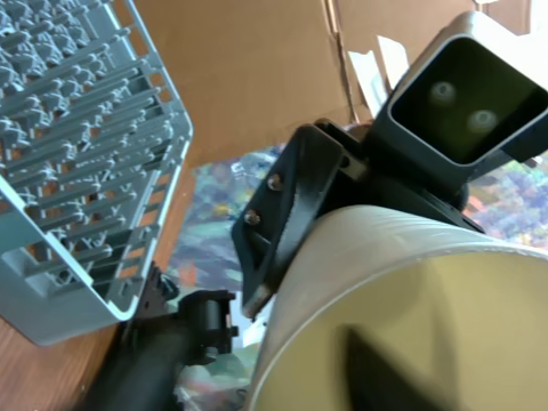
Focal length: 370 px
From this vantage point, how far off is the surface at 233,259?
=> Approximately 44.6 inches
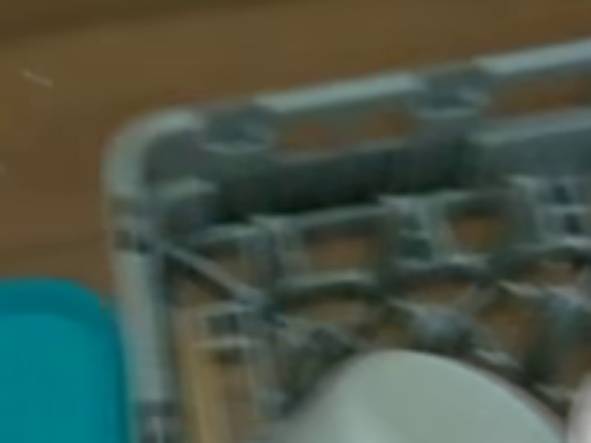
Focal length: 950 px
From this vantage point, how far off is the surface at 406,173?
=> Approximately 18.7 inches
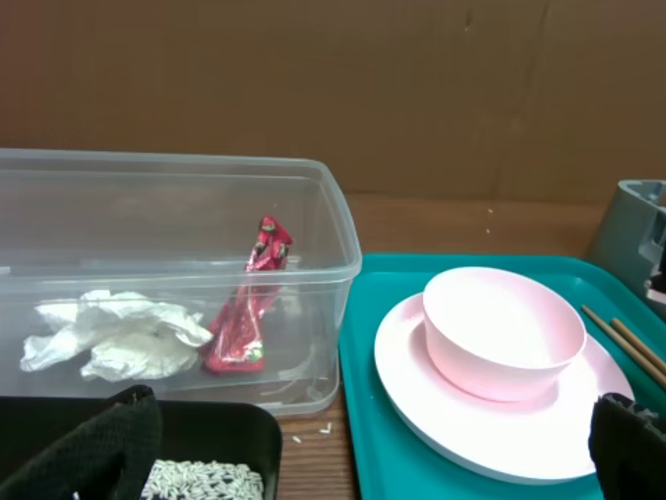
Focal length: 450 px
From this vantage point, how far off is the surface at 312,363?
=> Approximately 12.2 inches
